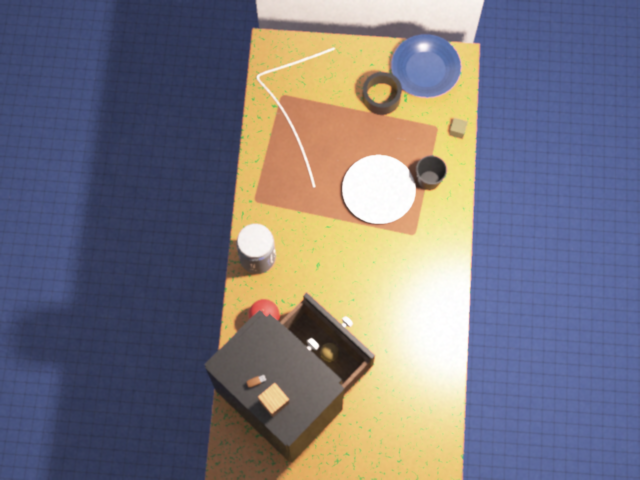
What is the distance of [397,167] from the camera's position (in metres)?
2.986

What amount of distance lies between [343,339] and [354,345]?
0.094 ft

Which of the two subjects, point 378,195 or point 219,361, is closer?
point 219,361

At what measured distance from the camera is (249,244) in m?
2.798

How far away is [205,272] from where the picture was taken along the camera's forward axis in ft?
11.806

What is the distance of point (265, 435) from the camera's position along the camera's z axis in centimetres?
271.5

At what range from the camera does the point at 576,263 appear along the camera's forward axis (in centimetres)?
360.4

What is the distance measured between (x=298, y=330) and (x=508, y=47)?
1.424 meters

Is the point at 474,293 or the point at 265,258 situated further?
the point at 474,293

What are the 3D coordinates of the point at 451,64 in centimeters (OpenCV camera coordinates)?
(33.4, -44.6, 307.5)

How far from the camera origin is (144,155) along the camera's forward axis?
3715 mm

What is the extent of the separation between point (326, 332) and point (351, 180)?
391 millimetres

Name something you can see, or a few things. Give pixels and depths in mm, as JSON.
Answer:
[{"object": "block", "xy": [458, 128], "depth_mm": 2994}, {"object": "ball", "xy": [329, 352], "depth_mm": 2798}]

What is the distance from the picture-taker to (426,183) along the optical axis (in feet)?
9.548

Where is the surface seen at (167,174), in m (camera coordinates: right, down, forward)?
(-0.466, -0.200, 3.695)

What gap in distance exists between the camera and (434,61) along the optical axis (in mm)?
3086

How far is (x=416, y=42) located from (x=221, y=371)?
1043mm

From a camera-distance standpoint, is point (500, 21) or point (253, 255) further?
point (500, 21)
